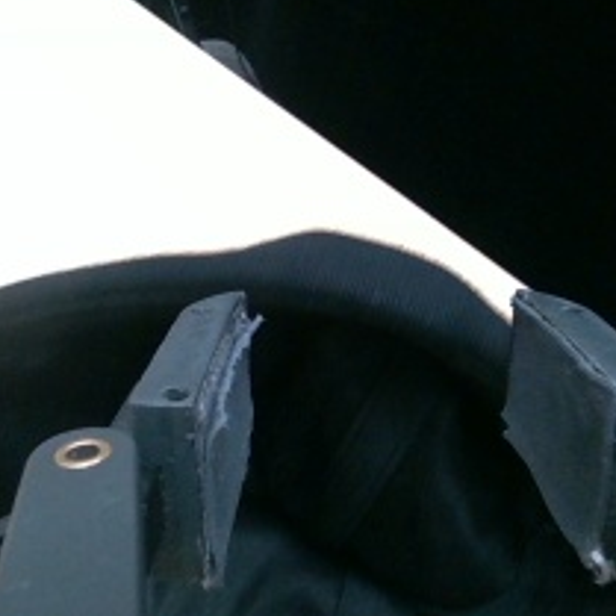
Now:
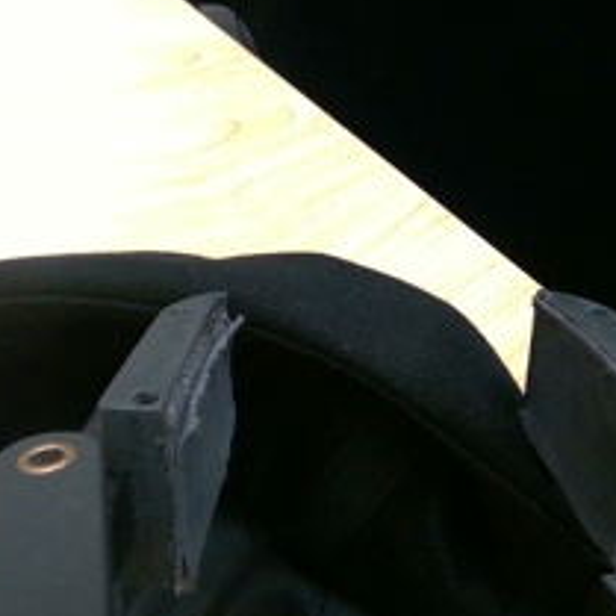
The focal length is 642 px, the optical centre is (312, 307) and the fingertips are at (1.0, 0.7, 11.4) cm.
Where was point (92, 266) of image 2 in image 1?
[113, 273]
